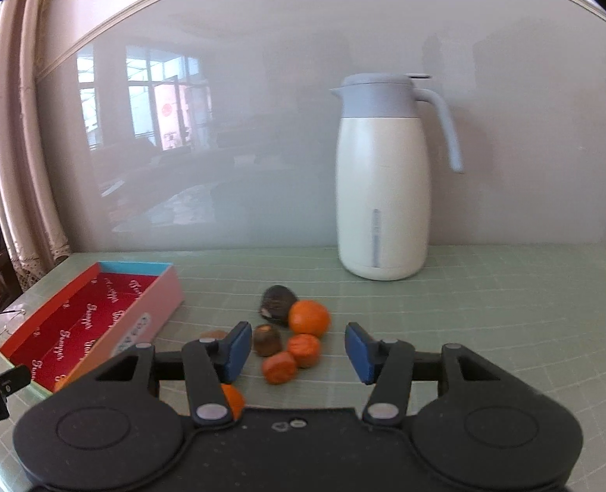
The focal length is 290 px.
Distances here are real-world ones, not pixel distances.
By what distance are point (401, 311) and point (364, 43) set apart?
41.0 centimetres

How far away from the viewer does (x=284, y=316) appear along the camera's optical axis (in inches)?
12.50

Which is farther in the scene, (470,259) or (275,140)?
(275,140)

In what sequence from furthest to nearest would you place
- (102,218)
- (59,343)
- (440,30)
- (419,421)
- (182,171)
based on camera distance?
(102,218) → (182,171) → (440,30) → (59,343) → (419,421)

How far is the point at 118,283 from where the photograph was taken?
411mm

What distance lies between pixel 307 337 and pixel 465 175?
1.248 feet

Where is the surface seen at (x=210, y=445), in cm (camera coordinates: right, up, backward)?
(-1.8, -3.8, -4.4)

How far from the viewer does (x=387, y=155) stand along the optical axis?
32.7cm

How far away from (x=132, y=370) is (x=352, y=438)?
0.068 metres

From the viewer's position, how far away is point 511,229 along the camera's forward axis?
446mm

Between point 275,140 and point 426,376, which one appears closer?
point 426,376

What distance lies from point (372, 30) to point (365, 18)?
1.01 inches

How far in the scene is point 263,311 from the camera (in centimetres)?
32.6

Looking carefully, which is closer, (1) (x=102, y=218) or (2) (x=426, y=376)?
(2) (x=426, y=376)

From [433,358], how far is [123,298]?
1.519 ft

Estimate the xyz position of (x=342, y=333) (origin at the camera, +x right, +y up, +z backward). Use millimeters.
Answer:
(44, -96, -310)

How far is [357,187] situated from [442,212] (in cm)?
20.8

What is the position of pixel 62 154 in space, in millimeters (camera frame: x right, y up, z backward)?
(-656, 264, -567)

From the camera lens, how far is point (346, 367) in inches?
10.39

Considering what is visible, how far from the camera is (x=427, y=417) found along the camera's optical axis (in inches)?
2.00

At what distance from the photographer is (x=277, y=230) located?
543 millimetres

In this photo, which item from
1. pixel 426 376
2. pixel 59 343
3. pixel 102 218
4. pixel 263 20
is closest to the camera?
pixel 426 376

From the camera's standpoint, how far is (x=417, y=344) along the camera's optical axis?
277 mm
